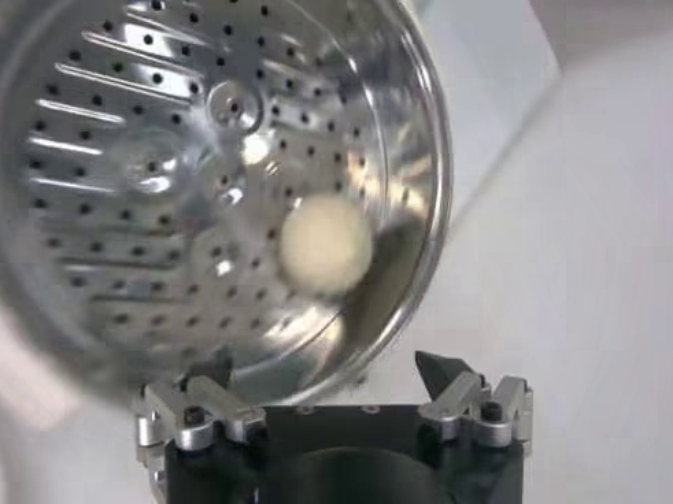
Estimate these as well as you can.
Q1. depth from camera for the steamer at 110,178
(a) 13.0 centimeters
(b) 60.7 centimeters
(c) 131.4 centimeters
(d) 28.0 centimeters
A1. d

Q2. Depth of point 92,186 from the viewer?
(a) 27.5 centimeters
(b) 49.0 centimeters
A2. a

Q3. Where along the depth axis is the baozi at 326,244, counting from the camera?
(a) 32.6 centimeters
(b) 64.9 centimeters
A3. a

Q4. Camera-to-point 581,23 range?
(a) 149.2 centimeters
(b) 76.0 centimeters
A4. b

Q5. Tell me how far into the scene point 62,44 sits, measured from the camera.
(a) 25.6 centimeters
(b) 38.6 centimeters
A5. a

Q6. depth of point 479,184
(a) 118.6 centimeters
(b) 215.3 centimeters
(c) 65.3 centimeters
A6. c

Q7. Could you estimate how far point 89,312 is from the camera?
(a) 44.2 centimeters
(b) 28.0 centimeters
(c) 69.6 centimeters
(d) 17.8 centimeters
A7. b

Q8. Point 23,63 — depth?
(a) 12.2 centimeters
(b) 47.9 centimeters
(c) 24.2 centimeters
(d) 6.2 centimeters
A8. c

